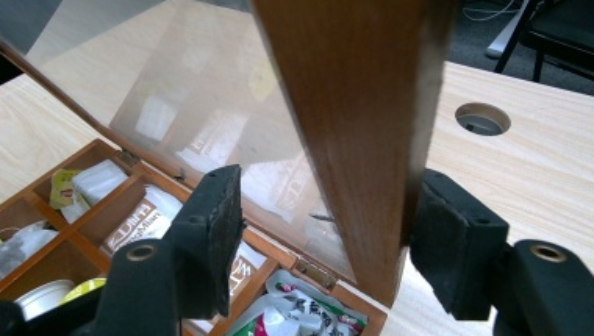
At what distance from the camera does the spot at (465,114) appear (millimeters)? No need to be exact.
about 344 mm
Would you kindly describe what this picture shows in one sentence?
A black two-fingered gripper is positioned around the edge of the raised, clear-paneled lid of a brown box with compartments holding packets and other small items, on a light-coloured table.
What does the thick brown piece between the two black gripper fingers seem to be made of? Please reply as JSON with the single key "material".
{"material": "wood"}
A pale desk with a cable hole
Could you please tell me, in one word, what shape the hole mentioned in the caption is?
Round
